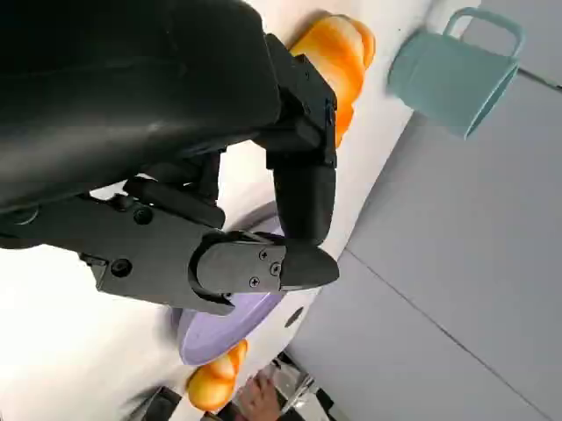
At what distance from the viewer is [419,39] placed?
0.328m

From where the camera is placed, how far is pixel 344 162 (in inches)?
15.92

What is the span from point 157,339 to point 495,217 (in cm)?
43.6

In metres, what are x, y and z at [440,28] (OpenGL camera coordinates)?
(0.174, 0.207, -0.384)

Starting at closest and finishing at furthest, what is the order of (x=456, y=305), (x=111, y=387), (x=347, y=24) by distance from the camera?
(x=347, y=24) → (x=111, y=387) → (x=456, y=305)

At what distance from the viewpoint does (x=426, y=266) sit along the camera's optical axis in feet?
1.801

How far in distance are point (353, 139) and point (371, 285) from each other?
0.336 metres

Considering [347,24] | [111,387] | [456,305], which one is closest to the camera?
[347,24]

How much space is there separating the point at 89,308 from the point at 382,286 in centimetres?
50.1

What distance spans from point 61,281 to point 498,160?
47.6 cm

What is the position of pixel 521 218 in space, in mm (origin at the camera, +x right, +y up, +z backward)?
(301, -9, -438)

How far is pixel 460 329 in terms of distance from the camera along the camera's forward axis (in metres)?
0.539

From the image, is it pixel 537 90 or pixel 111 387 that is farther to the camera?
pixel 537 90

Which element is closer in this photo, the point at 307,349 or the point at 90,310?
the point at 90,310

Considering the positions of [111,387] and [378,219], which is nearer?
[111,387]

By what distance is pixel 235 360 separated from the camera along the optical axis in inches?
17.34

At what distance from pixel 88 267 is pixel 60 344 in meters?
0.063

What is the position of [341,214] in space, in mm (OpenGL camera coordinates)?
(83, -4, -519)

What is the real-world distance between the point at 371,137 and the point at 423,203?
161 millimetres

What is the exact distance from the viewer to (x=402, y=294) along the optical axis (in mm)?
592

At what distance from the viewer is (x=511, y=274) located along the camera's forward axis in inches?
18.32

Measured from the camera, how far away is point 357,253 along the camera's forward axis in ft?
2.080

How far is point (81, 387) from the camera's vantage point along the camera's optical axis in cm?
26.3
